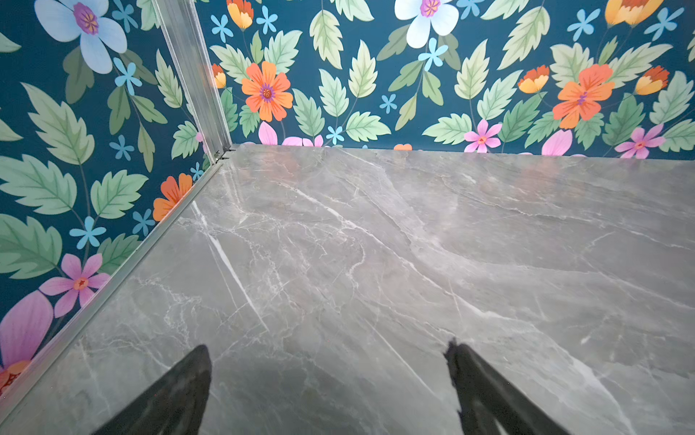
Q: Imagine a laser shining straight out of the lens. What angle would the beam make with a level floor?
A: 40 deg.
